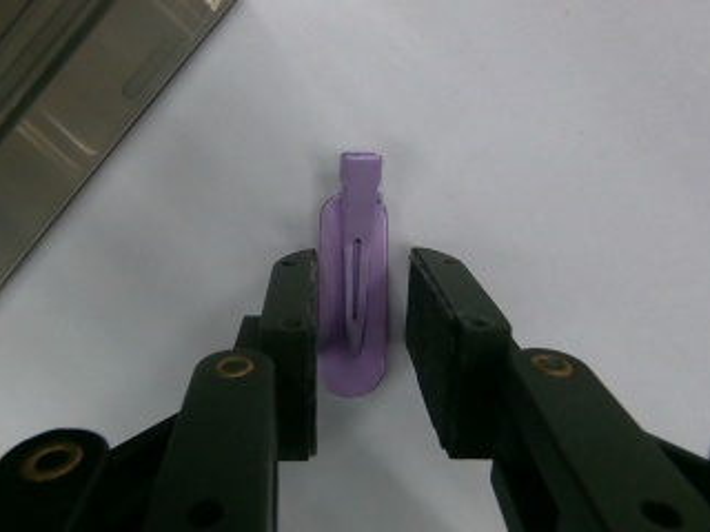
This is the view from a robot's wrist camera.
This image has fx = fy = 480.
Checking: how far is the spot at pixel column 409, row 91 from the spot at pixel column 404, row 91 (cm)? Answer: 0.1
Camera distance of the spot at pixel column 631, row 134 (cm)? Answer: 11.2
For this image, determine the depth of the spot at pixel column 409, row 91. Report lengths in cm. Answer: 10.9
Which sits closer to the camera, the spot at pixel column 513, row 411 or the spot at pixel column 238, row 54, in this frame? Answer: spot at pixel column 513, row 411
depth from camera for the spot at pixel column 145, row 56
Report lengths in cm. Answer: 10.1
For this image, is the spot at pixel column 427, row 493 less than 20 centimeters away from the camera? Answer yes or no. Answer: Yes.
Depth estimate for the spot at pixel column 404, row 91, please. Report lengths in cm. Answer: 10.9
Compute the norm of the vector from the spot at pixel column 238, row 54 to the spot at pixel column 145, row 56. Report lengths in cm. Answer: 2.0
